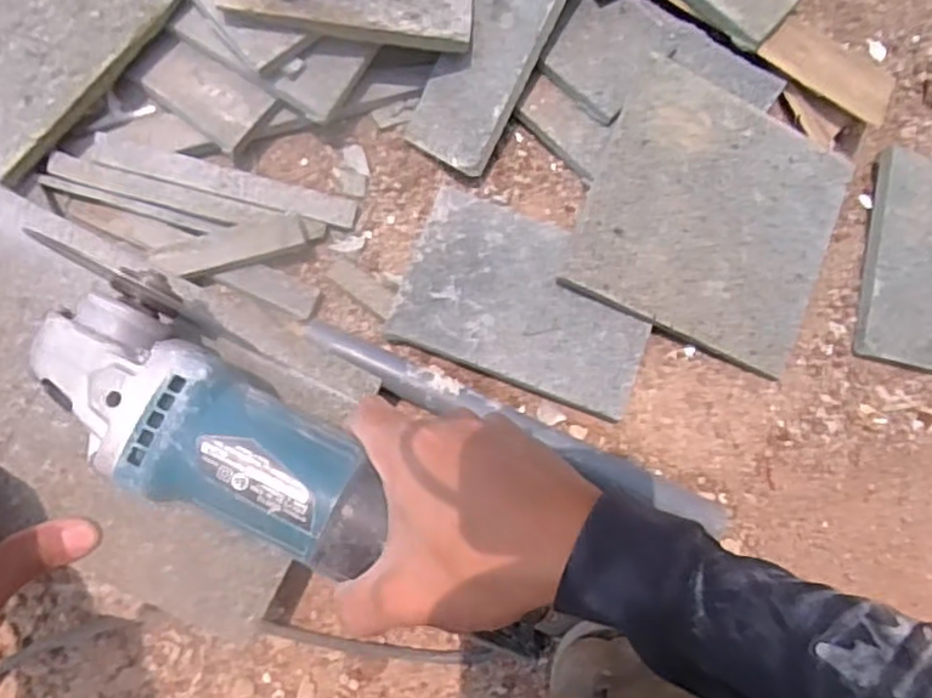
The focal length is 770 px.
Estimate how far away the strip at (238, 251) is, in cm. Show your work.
Edge pixels: (150, 265), (305, 223)
Physical span ≈ 9.1 cm
Span in pixels = √((305 - 150)² + (265 - 223)²) = 161 px
Distance = focal length · physical span / span in pixels = 770 · 9.1 / 161 = 43.5 cm
